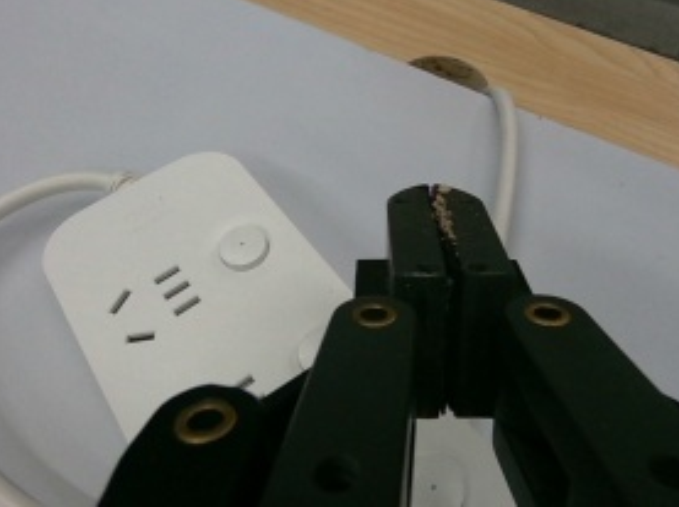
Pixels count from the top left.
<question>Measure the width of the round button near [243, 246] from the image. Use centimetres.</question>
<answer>1.5 cm</answer>
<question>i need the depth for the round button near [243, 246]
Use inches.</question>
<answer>6.2 in</answer>
